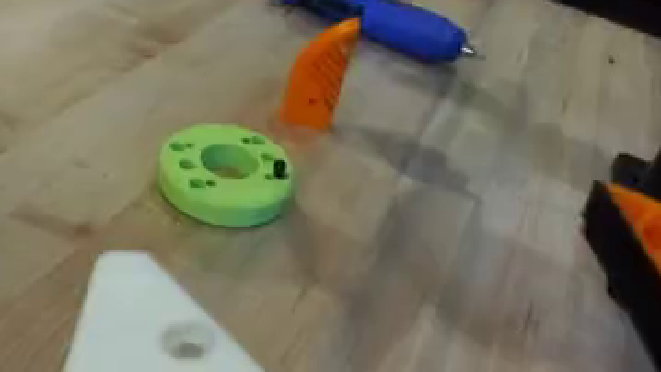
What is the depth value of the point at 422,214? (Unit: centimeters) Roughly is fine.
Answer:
Around 47 cm.
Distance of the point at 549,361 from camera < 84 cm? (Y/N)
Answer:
Y
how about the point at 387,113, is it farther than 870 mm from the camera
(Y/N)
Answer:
N
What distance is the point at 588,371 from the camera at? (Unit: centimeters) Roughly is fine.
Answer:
Around 40 cm.
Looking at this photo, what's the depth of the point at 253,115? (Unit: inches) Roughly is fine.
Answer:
About 20 in.
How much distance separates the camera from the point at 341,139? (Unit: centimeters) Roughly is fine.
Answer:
I'd say 52 cm.
